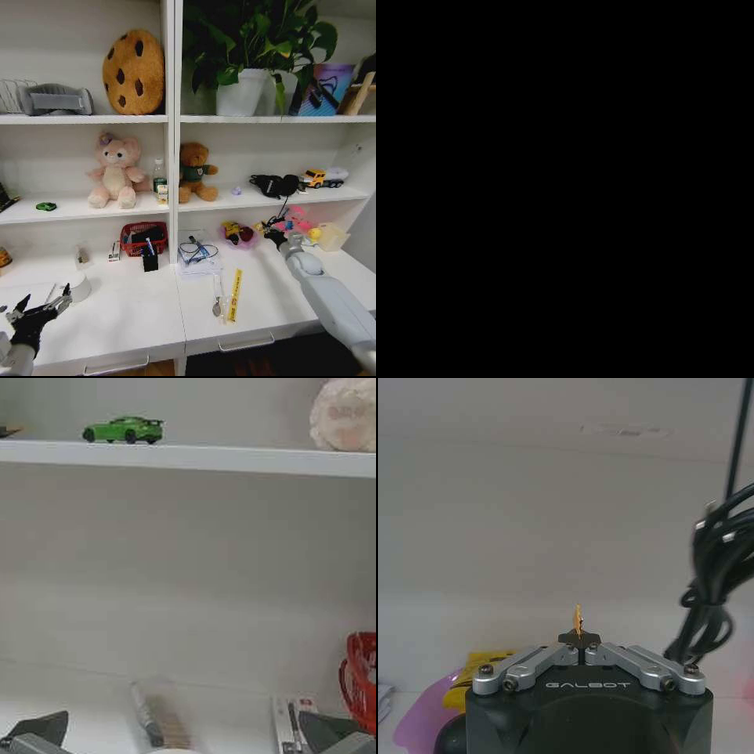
Which sits in front relative to the camera, the tiny green toy car seen at 122,430 or the surface at 346,603?
tiny green toy car seen at 122,430
Give the depth of the surface at 144,671 relative to the camera. Give it in centimeters. Digits only.
74.0
Tell me the distance from the camera to the surface at 138,412. Give it in centimeters. Digits only.
65.4
What's the length of the vector from the tiny green toy car seen at 122,430 to the surface at 177,427 in centimeters? Digits only.
19.1
How far does the camera sit from the surface at 142,486 in centimeters? Digits only.
67.6
Is the surface at 24,533 less than 43cm from the camera? True or false?
false
